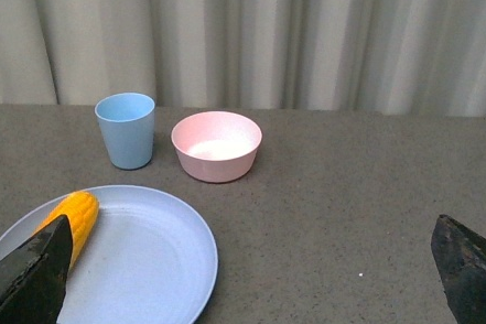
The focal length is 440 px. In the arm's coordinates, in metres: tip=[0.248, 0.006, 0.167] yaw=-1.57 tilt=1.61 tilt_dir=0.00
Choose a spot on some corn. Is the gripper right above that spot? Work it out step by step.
Corn: at (81, 205)
Where the gripper would land: below the picture
Gap right in the picture ≈ -0.151 m
Gap up in the picture ≈ 0.298 m
Picture right, in the arm's axes = (cos(yaw), sin(yaw)) = (cos(-1.57), sin(-1.57)) = (0.001, -1.000)
Picture up, in the arm's axes = (-sin(yaw), cos(yaw)) = (1.000, 0.001)
Move = gap right × picture right + gap up × picture up = -0.151 × (0.001, -1.000) + 0.298 × (1.000, 0.001) = (0.298, 0.151) m
Goal = tip + move = (0.248, 0.006) + (0.298, 0.151) = (0.546, 0.157) m
Distance to move = √(0.298² + 0.151²) = 0.334 m
Lined up (within 0.02 m)? 0.334 ≥ 0.02, so no
